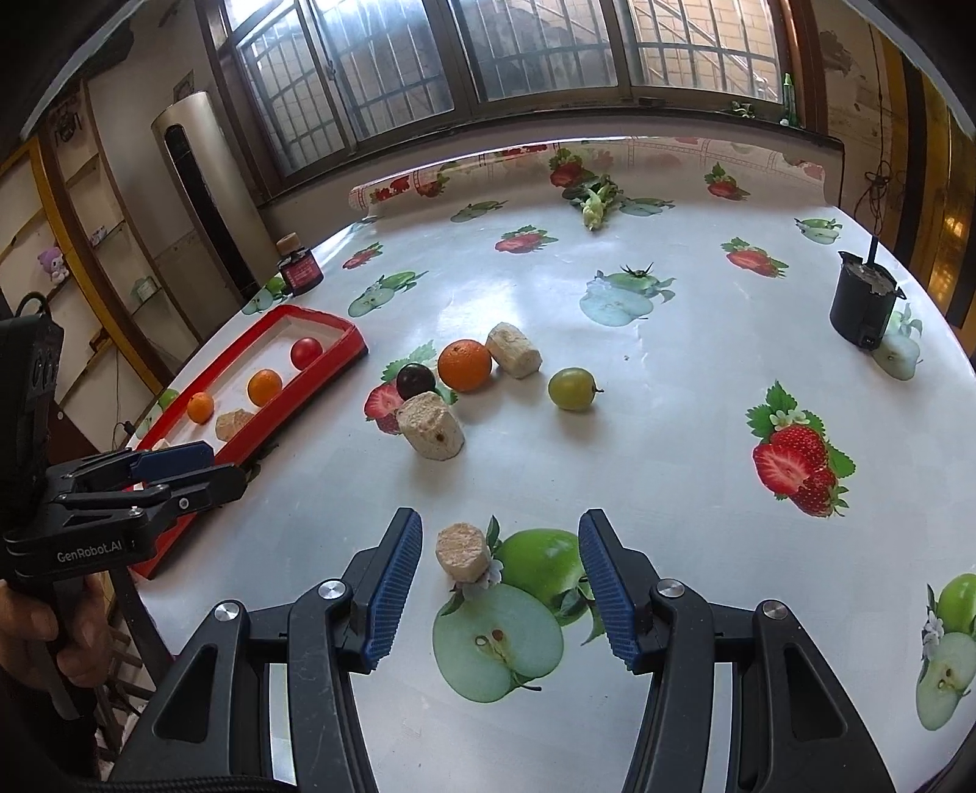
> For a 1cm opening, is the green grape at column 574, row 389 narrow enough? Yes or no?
no
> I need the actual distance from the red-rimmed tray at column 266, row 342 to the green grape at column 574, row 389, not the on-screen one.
approx 39.6cm
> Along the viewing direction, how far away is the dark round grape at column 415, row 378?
It's roughly 24.9cm from the lens.
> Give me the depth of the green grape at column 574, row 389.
It's roughly 21.2cm from the lens.
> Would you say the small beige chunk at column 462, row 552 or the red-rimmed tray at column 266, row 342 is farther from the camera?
The more distant is the red-rimmed tray.
